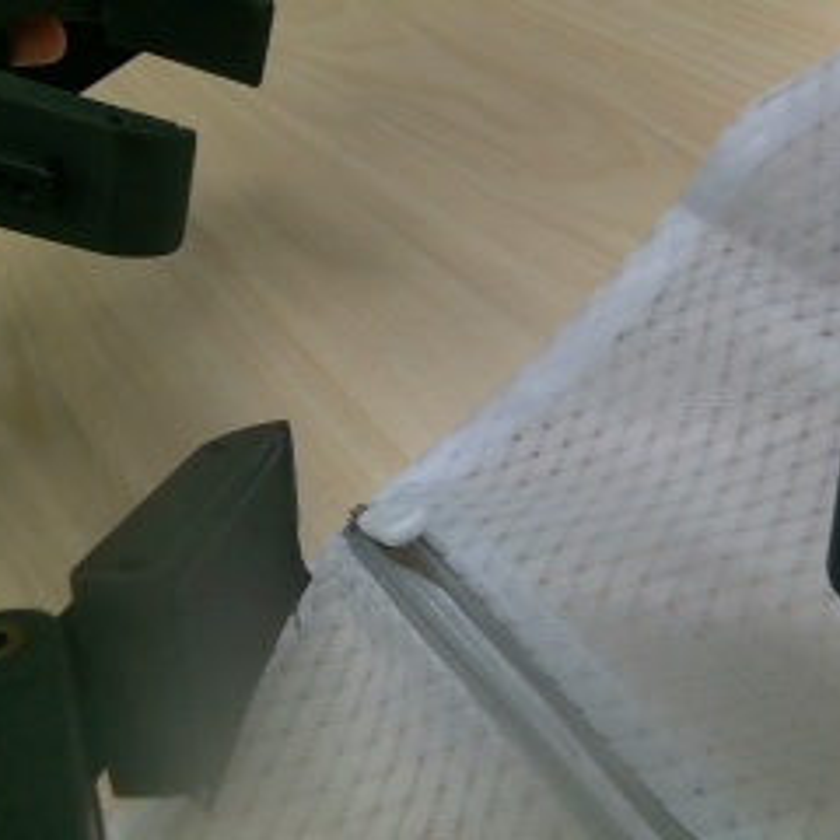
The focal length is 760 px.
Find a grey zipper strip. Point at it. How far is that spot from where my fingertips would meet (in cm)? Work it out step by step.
Where the fingertips would meet: pixel (555, 478), depth ≈ 11.2 cm
Grey zipper strip: pixel (477, 649), depth ≈ 15.0 cm
Ahead = object depth − fingertip depth = 15.0 − 11.2 = 3.8 cm
Right of the fingertips ≈ -1.2 cm
Down from the fingertips ≈ 3.7 cm
Straight-line distance = √(ahead² + right² + down²) = √(3.8² + (-1.2)² + 3.7²) = 5.4 cm
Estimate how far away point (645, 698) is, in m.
0.133
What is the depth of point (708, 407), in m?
0.158
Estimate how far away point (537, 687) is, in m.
0.142
